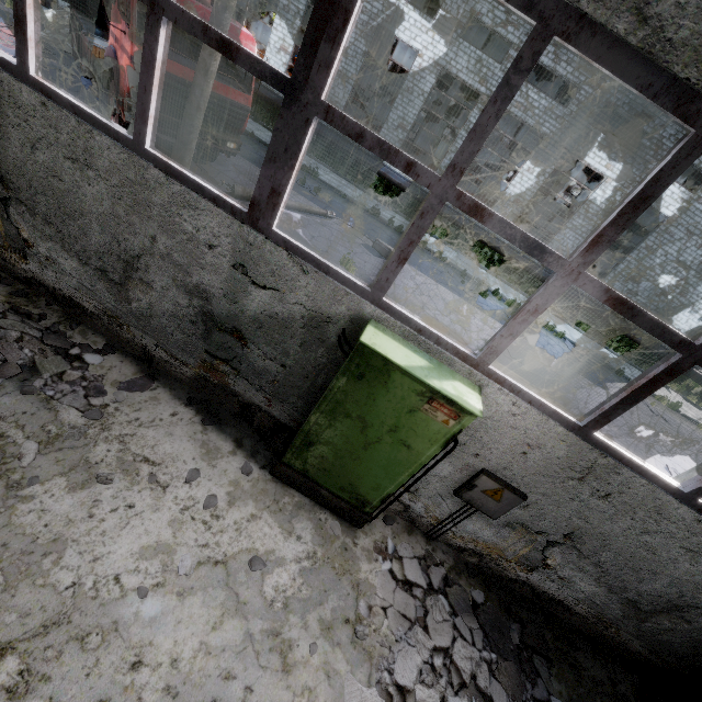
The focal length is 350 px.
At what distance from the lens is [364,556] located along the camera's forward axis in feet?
14.5

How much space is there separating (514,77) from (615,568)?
216 inches

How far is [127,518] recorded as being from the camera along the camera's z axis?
11.6 ft

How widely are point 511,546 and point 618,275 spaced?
25.6m

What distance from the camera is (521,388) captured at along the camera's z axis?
3.61 metres

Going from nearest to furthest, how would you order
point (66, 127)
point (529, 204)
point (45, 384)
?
point (66, 127) → point (45, 384) → point (529, 204)

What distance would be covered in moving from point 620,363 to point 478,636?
63.1 ft

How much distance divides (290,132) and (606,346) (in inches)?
872

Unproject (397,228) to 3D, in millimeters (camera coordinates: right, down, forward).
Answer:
(2177, -5711, 16391)

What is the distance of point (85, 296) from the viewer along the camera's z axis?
4.66 metres

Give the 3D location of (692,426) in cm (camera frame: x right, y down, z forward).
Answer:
(1617, 356, 1661)

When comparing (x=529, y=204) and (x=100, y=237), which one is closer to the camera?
(x=100, y=237)

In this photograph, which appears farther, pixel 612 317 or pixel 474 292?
pixel 612 317

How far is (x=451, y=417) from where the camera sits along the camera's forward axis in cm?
340

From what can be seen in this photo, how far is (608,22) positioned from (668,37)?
37 centimetres

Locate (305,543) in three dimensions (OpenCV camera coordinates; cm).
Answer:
(-54, 230, 419)

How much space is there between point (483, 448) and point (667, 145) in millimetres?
25904

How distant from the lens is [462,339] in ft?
36.3

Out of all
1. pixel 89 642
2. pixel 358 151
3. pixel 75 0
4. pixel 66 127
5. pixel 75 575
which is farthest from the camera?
pixel 358 151

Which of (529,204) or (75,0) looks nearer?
(75,0)

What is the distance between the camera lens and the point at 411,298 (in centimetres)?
1148

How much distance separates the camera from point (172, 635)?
3.09 meters

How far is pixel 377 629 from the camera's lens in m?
3.90
